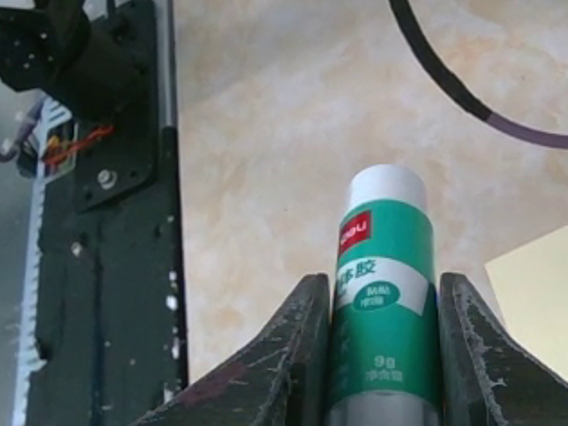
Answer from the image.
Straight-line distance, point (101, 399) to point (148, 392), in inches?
1.4 in

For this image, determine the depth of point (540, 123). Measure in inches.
16.5 in

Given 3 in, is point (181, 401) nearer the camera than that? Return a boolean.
false

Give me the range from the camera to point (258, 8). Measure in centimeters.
60.0 cm

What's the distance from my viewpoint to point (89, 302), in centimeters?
54.5 cm

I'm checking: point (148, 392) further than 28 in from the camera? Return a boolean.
false

